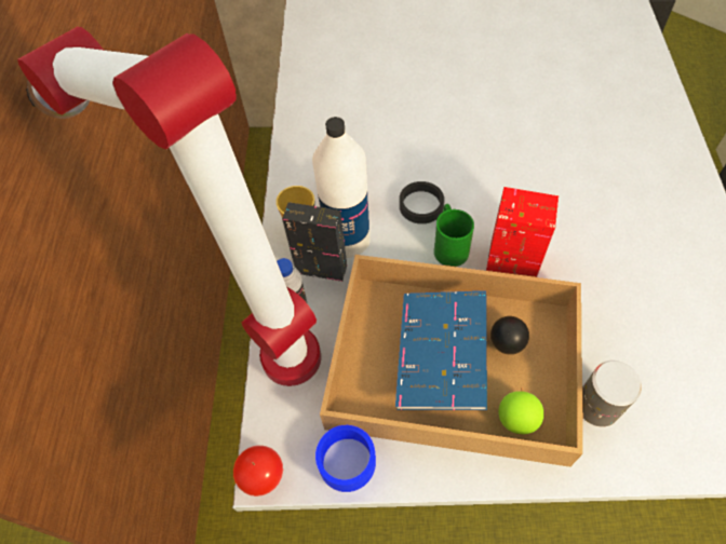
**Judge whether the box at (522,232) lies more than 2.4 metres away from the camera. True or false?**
false

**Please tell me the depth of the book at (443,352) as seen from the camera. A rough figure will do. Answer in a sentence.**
The book at (443,352) lies at roughly 1.00 metres from the camera.

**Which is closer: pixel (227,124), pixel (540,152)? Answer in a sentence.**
Comparing how far pixel (227,124) and pixel (540,152) are from the camera, the nearer is pixel (540,152).

